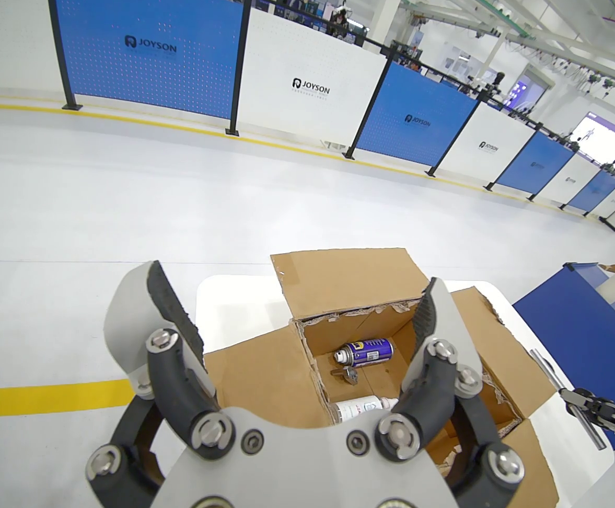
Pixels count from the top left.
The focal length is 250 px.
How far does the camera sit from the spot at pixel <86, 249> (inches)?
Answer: 48.6 in, roughly.
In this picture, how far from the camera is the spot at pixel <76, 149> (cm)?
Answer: Roughly 175.7 cm from the viewpoint.
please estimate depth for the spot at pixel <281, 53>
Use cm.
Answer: I'd say 237.5 cm.
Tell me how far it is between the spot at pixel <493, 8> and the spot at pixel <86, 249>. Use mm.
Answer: ~7843 mm
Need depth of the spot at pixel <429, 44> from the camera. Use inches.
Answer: Approximately 221.4 in.
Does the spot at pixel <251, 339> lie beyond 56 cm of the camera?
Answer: no
